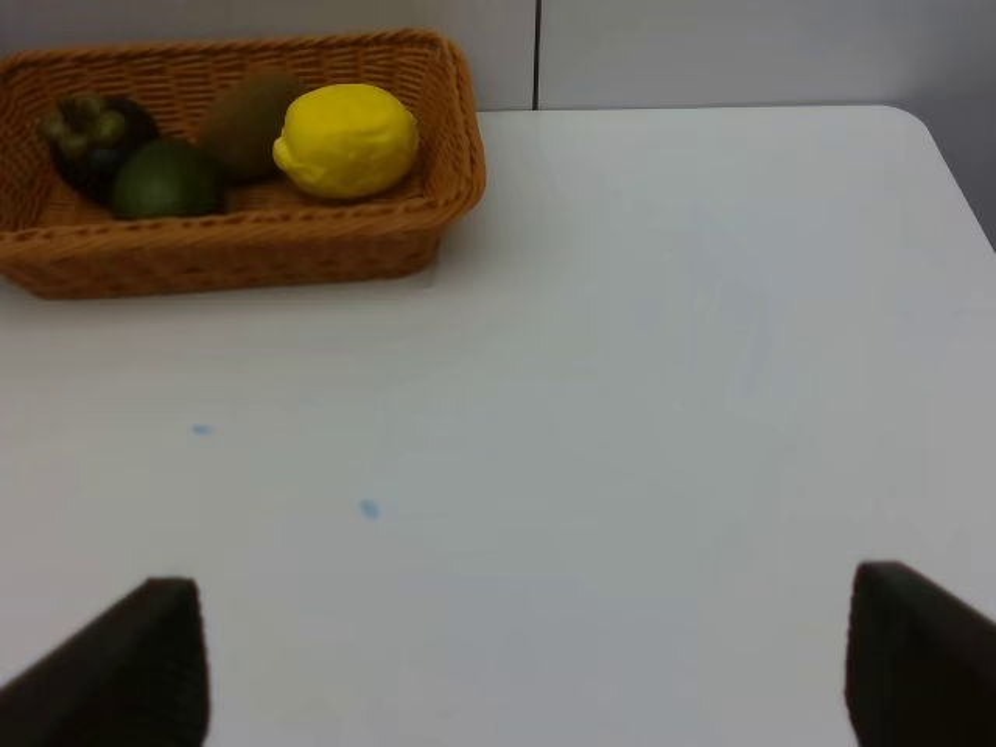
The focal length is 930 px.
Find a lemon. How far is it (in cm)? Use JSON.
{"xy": [347, 143], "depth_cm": 54.0}
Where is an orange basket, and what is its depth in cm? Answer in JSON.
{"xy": [277, 237], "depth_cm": 48.1}
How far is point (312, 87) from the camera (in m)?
0.612
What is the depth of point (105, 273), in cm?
50.8
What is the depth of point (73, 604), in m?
0.411
